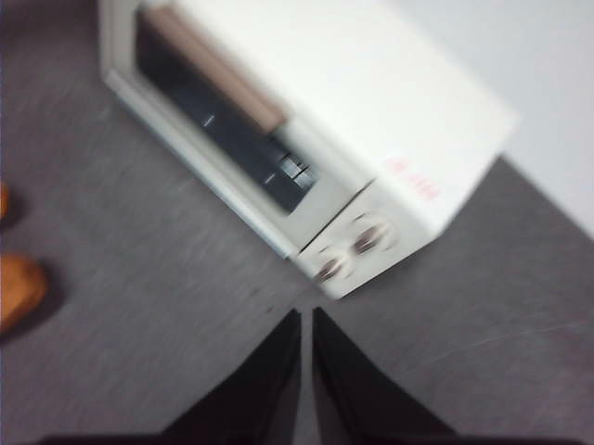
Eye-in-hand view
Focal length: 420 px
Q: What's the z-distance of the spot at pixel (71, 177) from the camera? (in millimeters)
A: 425 mm.
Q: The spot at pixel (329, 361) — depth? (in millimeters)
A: The camera is 88 mm from the spot at pixel (329, 361).
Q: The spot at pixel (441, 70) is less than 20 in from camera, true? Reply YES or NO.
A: YES
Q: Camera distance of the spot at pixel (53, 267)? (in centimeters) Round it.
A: The camera is 38 cm from the spot at pixel (53, 267).
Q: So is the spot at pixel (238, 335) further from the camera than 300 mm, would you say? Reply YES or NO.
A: YES
